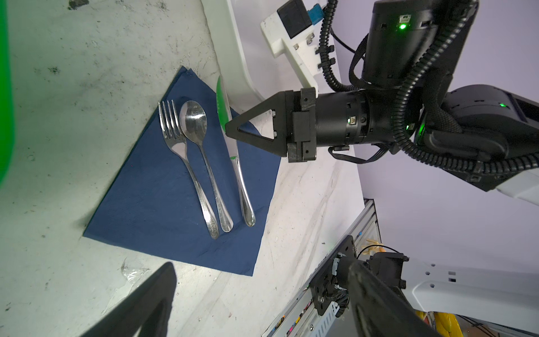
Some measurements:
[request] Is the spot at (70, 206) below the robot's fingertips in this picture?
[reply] No.
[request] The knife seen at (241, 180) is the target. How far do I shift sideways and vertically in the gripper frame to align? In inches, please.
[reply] Left 1.3 in, then down 2.2 in.
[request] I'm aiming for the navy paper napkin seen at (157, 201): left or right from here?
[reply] Left.
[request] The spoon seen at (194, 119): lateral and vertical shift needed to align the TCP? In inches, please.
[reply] Left 3.3 in, then up 1.2 in.
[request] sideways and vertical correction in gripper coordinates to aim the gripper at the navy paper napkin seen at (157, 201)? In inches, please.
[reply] Left 4.5 in, then down 1.5 in.
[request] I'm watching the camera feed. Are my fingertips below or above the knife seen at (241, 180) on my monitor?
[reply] Below.
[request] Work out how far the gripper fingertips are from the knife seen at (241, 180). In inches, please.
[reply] About 7.6 in.
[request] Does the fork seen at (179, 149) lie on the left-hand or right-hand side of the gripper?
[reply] Left.
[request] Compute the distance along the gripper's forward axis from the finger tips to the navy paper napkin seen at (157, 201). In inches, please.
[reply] About 4.3 in.
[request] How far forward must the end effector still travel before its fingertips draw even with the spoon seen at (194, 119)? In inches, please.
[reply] About 6.9 in.
